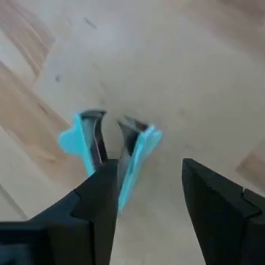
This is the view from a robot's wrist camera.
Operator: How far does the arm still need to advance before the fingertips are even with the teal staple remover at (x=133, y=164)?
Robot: 1.9 cm.
